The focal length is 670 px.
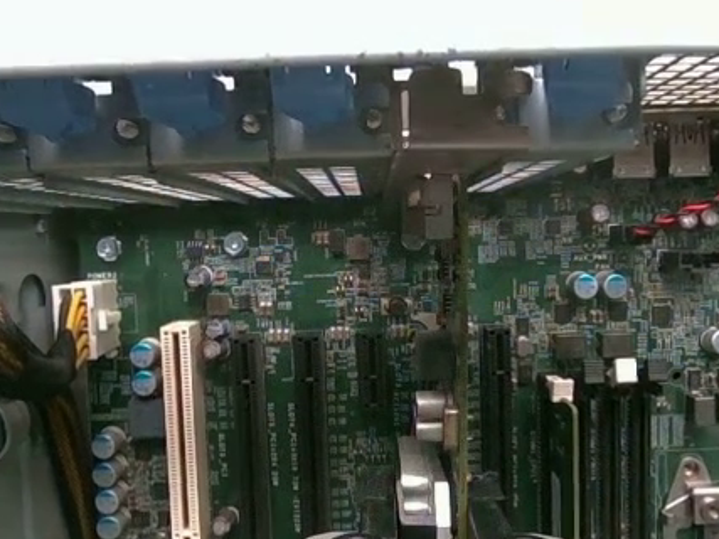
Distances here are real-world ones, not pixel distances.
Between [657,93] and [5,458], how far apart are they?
0.666ft

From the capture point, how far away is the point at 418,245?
0.694ft

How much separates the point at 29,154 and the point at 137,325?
11.9cm

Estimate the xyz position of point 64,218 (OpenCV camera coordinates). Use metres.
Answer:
(-0.096, -0.017, 0.221)

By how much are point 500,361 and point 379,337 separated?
41 mm

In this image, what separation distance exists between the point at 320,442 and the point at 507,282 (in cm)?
8.2

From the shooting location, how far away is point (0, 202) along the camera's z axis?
0.576 ft

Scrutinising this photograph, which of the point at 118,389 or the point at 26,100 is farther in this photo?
the point at 118,389

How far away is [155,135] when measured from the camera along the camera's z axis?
0.364 feet

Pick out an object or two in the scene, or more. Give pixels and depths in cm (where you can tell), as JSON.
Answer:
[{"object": "bundled power cable", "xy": [15, 362]}, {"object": "gpu", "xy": [426, 511]}, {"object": "motherboard", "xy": [665, 287], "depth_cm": 21.9}]

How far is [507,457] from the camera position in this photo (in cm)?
21.8

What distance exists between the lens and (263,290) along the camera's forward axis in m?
0.222

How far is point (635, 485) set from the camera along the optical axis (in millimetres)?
219

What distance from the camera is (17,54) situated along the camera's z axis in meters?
0.071

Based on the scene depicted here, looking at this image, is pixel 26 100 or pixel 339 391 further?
pixel 339 391

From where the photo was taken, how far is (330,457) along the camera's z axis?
224 millimetres

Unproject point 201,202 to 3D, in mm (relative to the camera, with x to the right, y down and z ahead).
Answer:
(-51, -22, 219)
